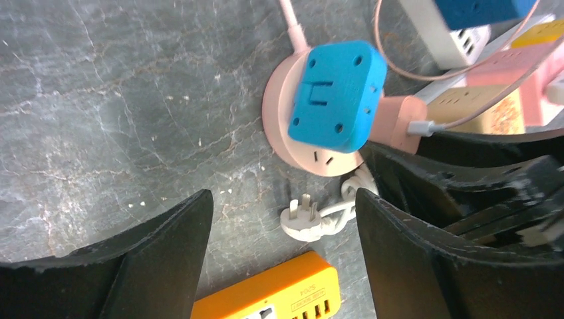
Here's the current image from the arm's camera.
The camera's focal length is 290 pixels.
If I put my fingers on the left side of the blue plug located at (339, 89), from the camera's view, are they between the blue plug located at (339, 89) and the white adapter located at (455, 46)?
no
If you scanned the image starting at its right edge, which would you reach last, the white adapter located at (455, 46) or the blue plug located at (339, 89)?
the blue plug
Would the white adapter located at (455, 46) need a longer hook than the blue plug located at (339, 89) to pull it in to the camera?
yes
